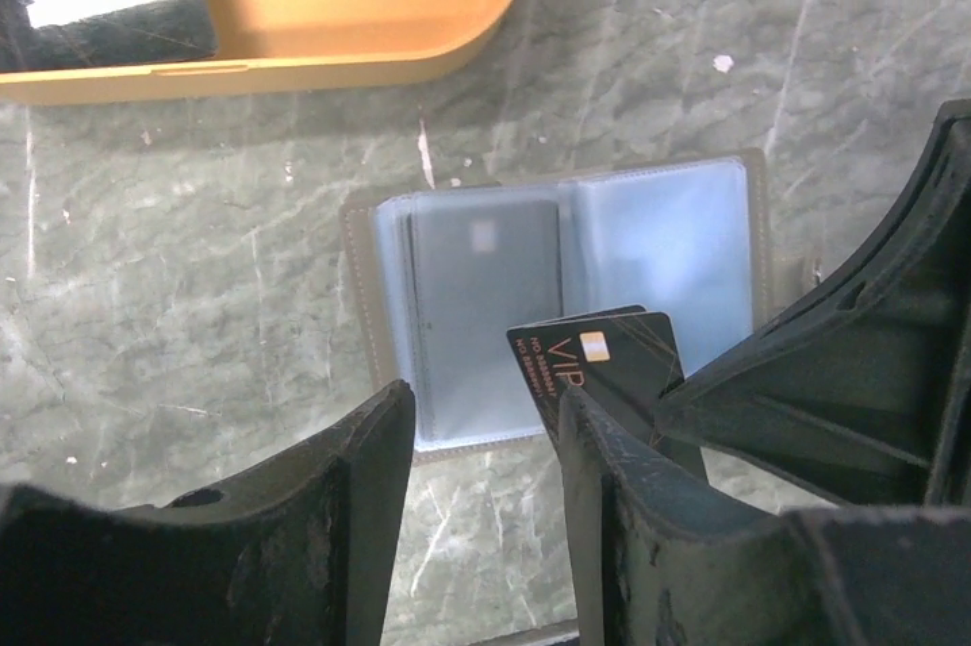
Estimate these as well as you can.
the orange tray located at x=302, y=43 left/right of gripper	Left
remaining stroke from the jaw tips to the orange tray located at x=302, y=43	0.115m
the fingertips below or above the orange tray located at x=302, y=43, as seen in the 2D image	Below
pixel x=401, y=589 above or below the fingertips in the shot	Below
